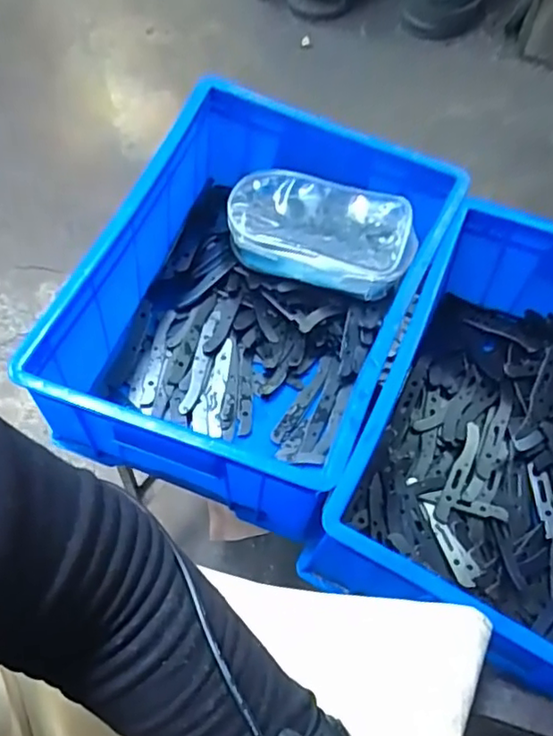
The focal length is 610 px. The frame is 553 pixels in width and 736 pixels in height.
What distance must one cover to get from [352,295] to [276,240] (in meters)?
0.101

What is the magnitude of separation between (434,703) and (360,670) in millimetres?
50

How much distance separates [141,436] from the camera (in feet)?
1.684

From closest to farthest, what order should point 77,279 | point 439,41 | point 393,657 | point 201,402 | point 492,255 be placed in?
1. point 393,657
2. point 77,279
3. point 201,402
4. point 492,255
5. point 439,41

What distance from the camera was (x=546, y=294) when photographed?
0.723 meters

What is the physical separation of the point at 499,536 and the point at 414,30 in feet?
6.340

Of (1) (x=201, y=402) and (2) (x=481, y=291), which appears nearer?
(1) (x=201, y=402)

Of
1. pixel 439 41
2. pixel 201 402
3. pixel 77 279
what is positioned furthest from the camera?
pixel 439 41

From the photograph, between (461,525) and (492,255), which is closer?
(461,525)

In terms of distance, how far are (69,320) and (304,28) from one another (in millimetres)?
1828

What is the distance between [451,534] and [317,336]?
26.3 centimetres

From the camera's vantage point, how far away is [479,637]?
395 millimetres

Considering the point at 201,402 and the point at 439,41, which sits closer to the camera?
the point at 201,402

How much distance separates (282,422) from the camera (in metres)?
0.669

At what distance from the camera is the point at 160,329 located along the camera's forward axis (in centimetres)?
71.2

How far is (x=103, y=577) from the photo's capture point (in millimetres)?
208

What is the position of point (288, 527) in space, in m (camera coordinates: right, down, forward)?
(0.010, 0.164, 0.585)

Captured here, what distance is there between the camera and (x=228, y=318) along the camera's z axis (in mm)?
725

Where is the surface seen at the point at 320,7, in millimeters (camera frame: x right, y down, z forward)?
(100, -970, 2105)

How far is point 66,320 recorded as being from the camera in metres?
0.567

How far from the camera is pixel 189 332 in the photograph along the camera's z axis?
2.324 feet

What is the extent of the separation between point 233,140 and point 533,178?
4.929 feet

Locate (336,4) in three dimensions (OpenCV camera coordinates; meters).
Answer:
(0.147, -0.983, 2.121)
